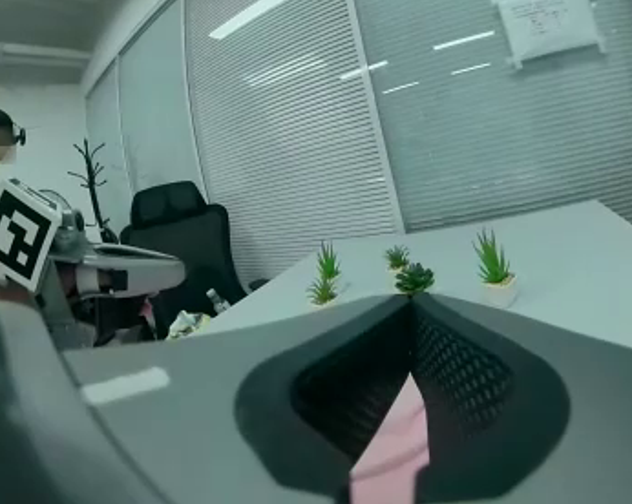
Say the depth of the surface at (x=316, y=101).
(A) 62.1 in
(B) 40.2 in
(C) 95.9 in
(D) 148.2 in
(B)
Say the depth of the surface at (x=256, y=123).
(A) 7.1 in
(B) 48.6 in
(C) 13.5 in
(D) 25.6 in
(B)
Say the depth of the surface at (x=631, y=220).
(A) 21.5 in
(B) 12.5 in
(A)
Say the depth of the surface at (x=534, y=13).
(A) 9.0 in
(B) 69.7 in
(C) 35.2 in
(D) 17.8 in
(D)
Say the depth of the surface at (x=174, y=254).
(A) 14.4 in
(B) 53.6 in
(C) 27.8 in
(B)
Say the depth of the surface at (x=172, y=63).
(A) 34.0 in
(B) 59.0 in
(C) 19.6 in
(B)
